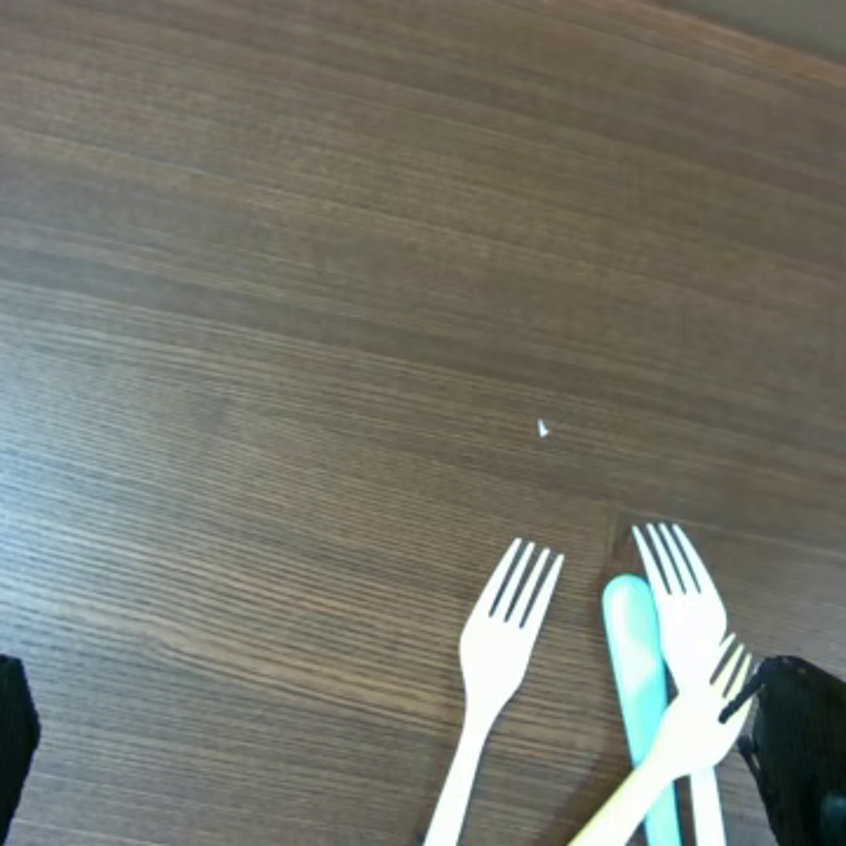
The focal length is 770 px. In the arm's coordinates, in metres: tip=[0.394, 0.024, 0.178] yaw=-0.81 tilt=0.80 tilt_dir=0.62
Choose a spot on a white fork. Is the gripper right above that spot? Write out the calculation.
White fork: pixel (504, 623)
Where the gripper would land: (320, 691)
Gap right in the picture ≈ 0.069 m
Gap up in the picture ≈ 0.024 m
Picture right, in the arm's axes = (cos(yaw), sin(yaw)) = (cos(-0.81), sin(-0.81)) = (0.689, -0.724)
Picture up, in the arm's axes = (-sin(yaw), cos(yaw)) = (0.724, 0.689)
Move = gap right × picture right + gap up × picture up = 0.069 × (0.689, -0.724) + 0.024 × (0.724, 0.689) = (0.065, -0.033) m
Target = tip + move = (0.394, 0.024) + (0.065, -0.033) = (0.459, -0.009) m
Distance to move = √(0.065² + (-0.033)²) = 0.073 m
Lined up (within 0.02 m)? 0.073 ≥ 0.02, so no
